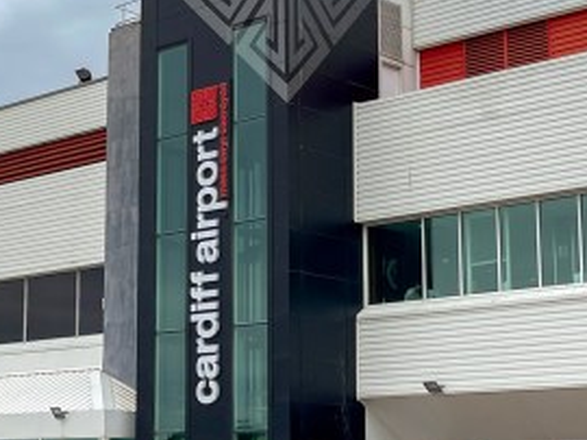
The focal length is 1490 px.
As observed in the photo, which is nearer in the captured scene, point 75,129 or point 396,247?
point 396,247

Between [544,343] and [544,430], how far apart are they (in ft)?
6.59

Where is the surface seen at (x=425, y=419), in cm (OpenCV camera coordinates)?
(275, 418, 3197)

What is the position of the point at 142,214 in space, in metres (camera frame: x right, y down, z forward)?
(-3.52, -0.12, 34.59)

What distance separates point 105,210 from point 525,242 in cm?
1102

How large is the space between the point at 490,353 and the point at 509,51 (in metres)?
7.41

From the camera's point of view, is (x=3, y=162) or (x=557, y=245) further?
(x=3, y=162)

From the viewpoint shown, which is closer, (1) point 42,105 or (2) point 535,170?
(2) point 535,170

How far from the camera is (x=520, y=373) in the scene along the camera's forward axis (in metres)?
29.7

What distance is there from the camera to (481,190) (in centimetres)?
3095

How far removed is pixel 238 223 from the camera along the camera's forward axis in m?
32.4

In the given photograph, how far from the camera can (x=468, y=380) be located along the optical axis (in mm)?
30462

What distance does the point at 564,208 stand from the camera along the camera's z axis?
30021 millimetres

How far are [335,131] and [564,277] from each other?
20.6 ft

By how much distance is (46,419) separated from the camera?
35024mm

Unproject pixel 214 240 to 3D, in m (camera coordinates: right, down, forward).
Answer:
(-1.74, 0.45, 32.71)

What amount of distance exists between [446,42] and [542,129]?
554 centimetres

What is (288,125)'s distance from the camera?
3194cm

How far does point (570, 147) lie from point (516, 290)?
10.0 feet

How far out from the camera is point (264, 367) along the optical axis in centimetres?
3155

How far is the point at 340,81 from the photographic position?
1314 inches
